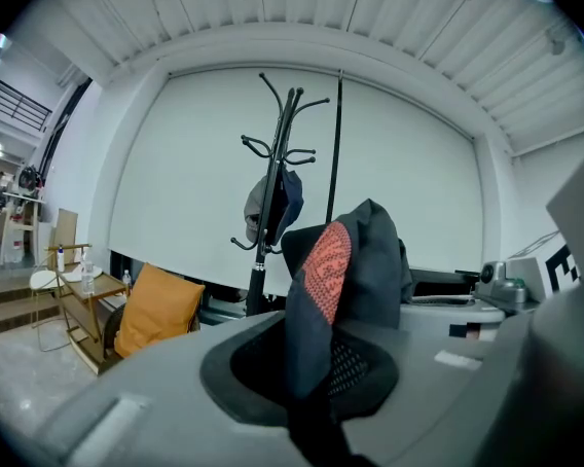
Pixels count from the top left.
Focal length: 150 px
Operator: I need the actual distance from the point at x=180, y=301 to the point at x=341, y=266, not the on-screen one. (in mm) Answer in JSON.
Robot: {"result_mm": 824}
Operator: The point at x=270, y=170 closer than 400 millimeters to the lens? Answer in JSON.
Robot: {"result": false}
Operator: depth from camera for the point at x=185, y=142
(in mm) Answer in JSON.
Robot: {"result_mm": 937}
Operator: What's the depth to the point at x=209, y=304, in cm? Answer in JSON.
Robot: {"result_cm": 116.8}
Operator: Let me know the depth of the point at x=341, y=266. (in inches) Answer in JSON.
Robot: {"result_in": 3.2}
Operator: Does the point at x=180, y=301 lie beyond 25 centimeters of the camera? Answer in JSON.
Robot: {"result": true}
